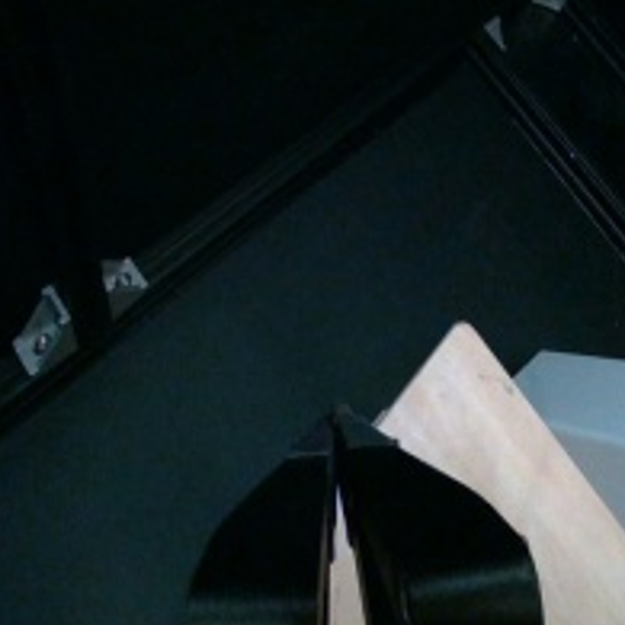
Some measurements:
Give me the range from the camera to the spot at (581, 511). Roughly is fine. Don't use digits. twenty-four centimetres
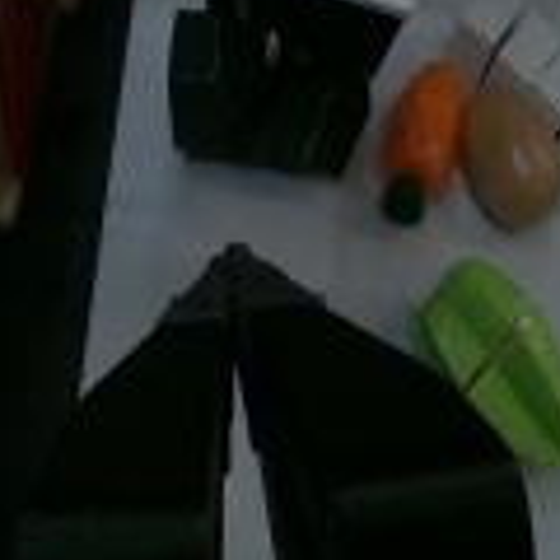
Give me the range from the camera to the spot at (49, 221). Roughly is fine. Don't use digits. thirty-four centimetres
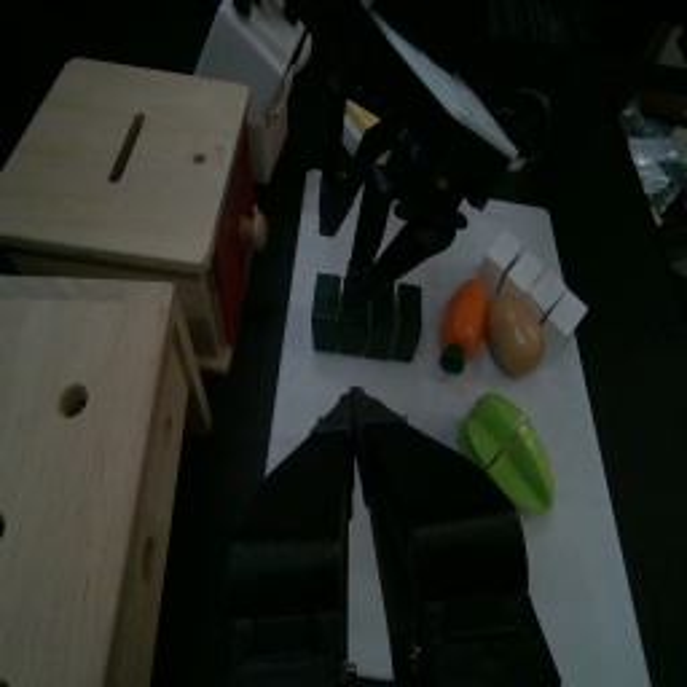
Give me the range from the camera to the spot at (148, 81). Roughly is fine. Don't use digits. thirty-four centimetres
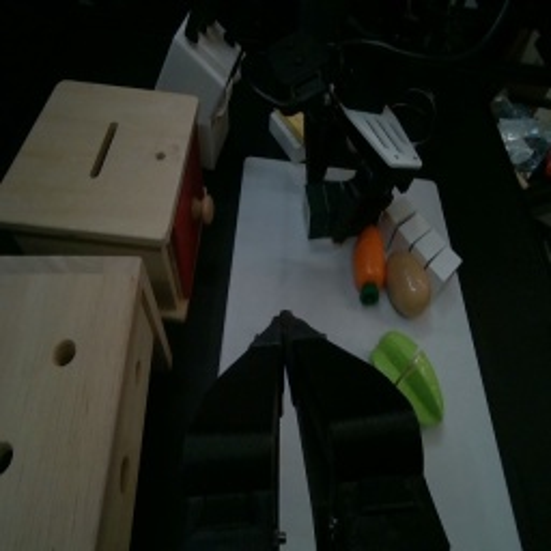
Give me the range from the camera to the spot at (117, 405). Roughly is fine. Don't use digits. nineteen centimetres
